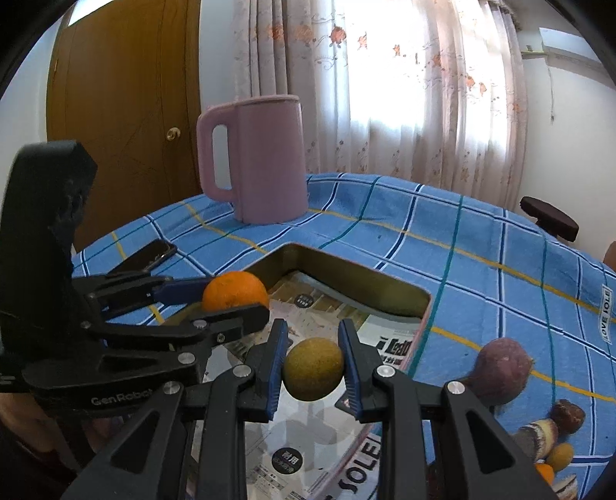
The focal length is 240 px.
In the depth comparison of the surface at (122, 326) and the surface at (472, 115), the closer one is the surface at (122, 326).
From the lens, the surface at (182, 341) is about 9 centimeters away.
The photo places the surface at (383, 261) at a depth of 28 centimeters.
